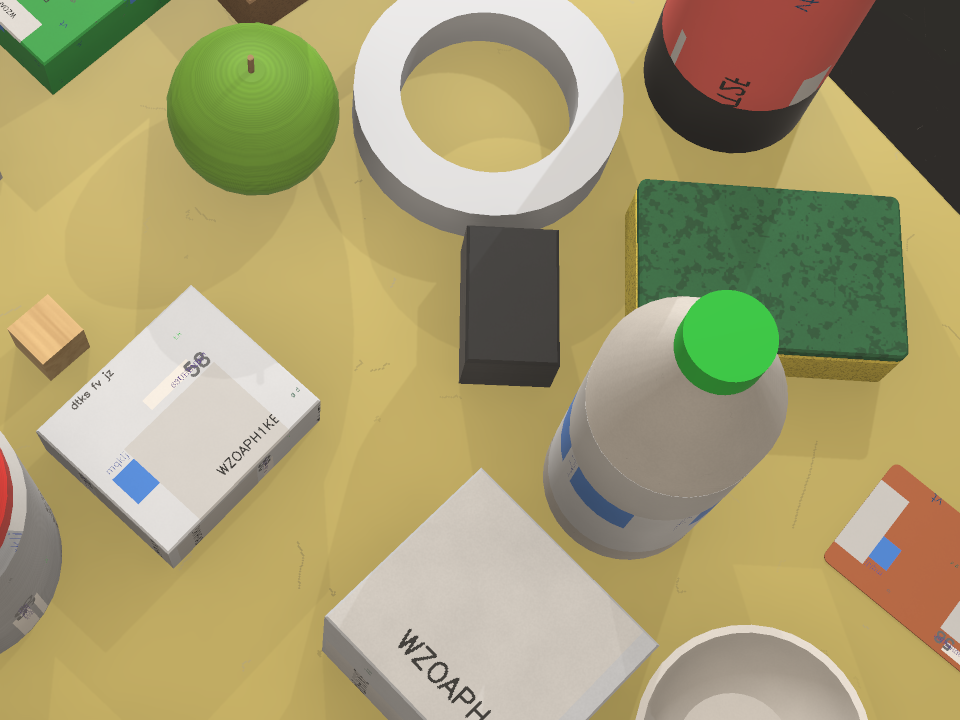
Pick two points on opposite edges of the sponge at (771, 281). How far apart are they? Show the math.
Real size ≈ 11.4 cm
Edges: (625, 271), (904, 291)
Apparent size = √((904 − 625)² + (291 − 271)²) = 280 px
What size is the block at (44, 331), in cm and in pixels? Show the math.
Real size ≈ 2.7 cm
Edges: (27, 311), (71, 362)
Apparent size = √((71 − 27)² + (362 − 311)²) = 67 px
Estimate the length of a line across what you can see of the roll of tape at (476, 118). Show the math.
Real size ≈ 11.4 cm
Edges: (352, 118), (621, 118)
Apparent size = 621 − 352 = 269 px
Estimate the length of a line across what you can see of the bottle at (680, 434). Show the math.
Real size ≈ 6.4 cm
Edges: (598, 352), (733, 487)
Apparent size = √((733 − 598)² + (487 − 352)²) = 191 px
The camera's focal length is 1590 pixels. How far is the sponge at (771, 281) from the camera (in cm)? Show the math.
Depth = focal length × real size / apparent size = 1590 × 11.4 / 280 = 64.7 cm
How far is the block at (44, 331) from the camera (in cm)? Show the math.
Depth = focal length × real size / apparent size = 1590 × 2.7 / 67 = 64.1 cm
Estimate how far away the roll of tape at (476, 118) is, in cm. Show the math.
Depth = focal length × real size / apparent size = 1590 × 11.4 / 269 = 67.4 cm
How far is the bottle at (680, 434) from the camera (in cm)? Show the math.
Depth = focal length × real size / apparent size = 1590 × 6.4 / 191 = 53.3 cm
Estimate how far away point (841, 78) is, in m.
1.32
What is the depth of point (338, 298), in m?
0.66
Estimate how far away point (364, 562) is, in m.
0.63
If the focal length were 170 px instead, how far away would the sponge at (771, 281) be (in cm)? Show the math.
Depth = focal length × real size / apparent size = 170 × 11.4 / 280 = 6.9 cm
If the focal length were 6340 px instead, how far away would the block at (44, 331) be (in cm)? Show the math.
Depth = focal length × real size / apparent size = 6340 × 2.7 / 67 = 255.5 cm
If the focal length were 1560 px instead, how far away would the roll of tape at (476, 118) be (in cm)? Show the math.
Depth = focal length × real size / apparent size = 1560 × 11.4 / 269 = 66.1 cm
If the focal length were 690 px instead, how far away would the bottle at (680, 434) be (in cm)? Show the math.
Depth = focal length × real size / apparent size = 690 × 6.4 / 191 = 23.1 cm
